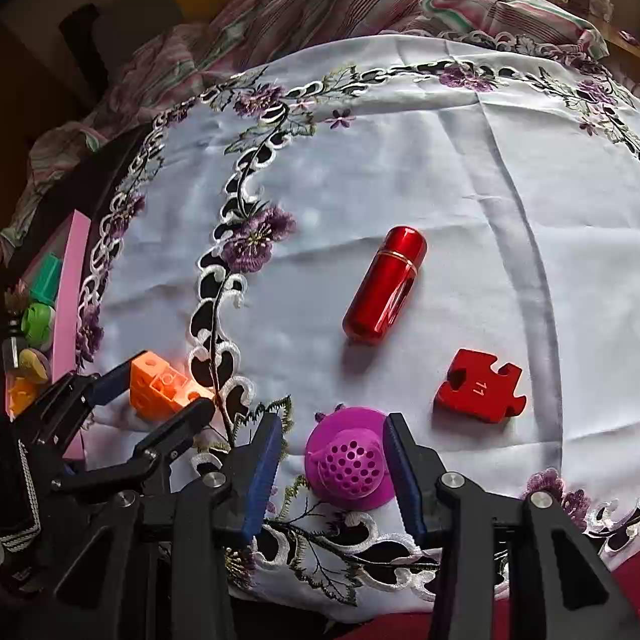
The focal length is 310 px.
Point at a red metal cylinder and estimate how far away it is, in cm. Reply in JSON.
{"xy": [386, 286], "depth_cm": 16.2}
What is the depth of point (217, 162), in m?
0.253
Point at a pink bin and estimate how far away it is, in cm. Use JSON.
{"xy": [69, 299], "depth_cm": 23.4}
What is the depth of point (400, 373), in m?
0.166
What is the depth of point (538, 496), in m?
0.065
